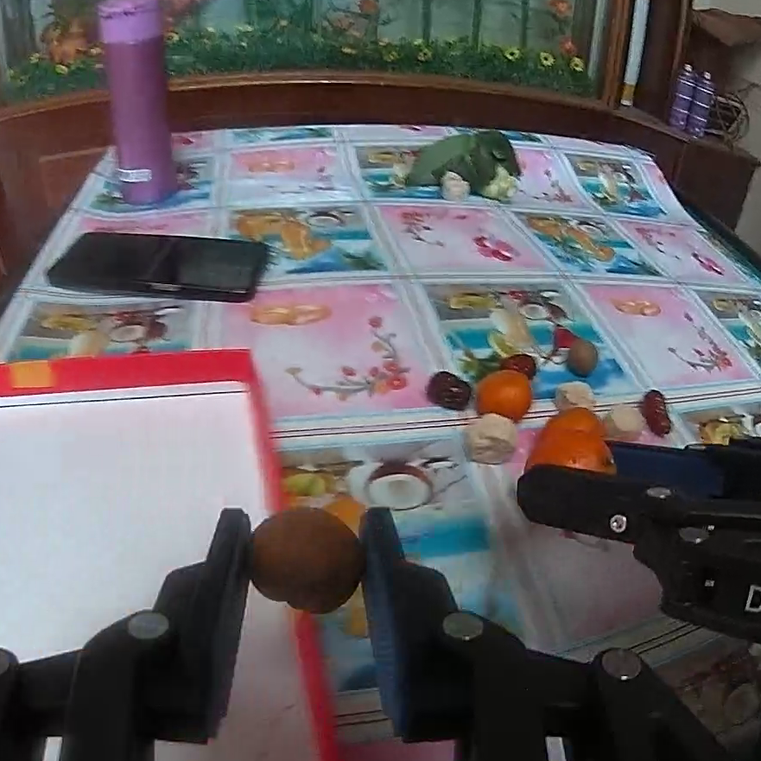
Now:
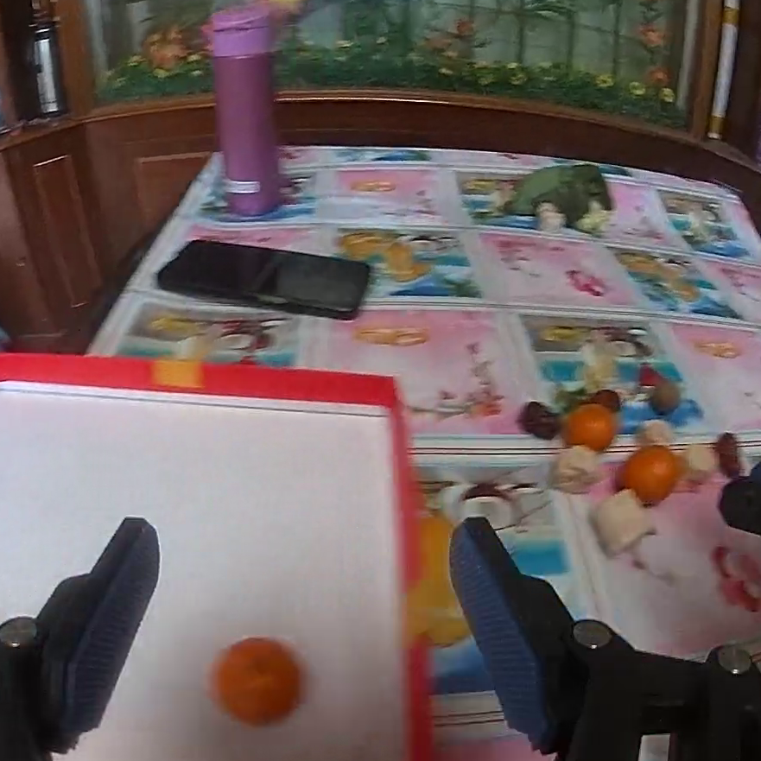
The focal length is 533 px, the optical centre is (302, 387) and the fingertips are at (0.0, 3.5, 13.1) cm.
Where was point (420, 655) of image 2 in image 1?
[317, 649]
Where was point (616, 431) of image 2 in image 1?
[532, 396]
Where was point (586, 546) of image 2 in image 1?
[508, 518]
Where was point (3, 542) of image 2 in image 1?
out of view
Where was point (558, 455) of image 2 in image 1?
[471, 425]
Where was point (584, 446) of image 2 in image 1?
[498, 414]
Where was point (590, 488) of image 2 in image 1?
[508, 457]
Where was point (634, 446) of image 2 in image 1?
[552, 410]
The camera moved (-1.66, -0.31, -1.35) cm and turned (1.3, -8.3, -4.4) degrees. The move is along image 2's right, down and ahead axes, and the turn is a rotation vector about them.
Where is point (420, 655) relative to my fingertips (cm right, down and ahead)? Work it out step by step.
In image 1: (317, 649)
Lens distortion: too large to triangulate
Estimated depth: about 17.5 cm
Right of the camera: about 4.3 cm
Down from the camera: about 9.9 cm
Offset = (right, down, depth) - fingertips = (4.3, 9.9, 17.5) - (0.0, 3.5, 13.1) = (4.3, 6.4, 4.4) cm
Between the fingers? no
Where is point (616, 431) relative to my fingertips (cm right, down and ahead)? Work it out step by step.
In image 1: (532, 396)
Lens distortion: too large to triangulate
Estimated depth: about 26.3 cm
Right of the camera: about 17.8 cm
Down from the camera: about 2.5 cm
Offset = (right, down, depth) - fingertips = (17.8, 2.5, 26.3) - (0.0, 3.5, 13.1) = (17.8, -1.0, 13.2) cm
Between the fingers? no
